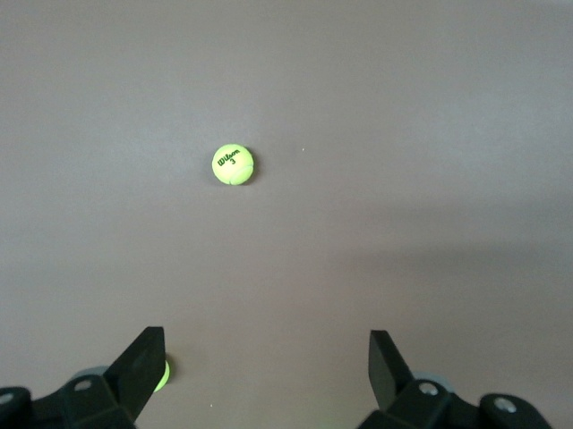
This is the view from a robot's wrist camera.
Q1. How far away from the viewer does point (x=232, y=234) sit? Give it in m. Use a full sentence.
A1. From where the picture was taken, point (x=232, y=234) is about 0.636 metres away.

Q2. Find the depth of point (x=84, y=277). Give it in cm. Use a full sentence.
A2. Measured from the camera, point (x=84, y=277) is 65.6 centimetres away.

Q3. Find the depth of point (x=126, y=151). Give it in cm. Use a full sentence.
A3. From the viewpoint of this photo, point (x=126, y=151) is 62.3 centimetres away.

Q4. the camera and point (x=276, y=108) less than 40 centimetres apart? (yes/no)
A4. no

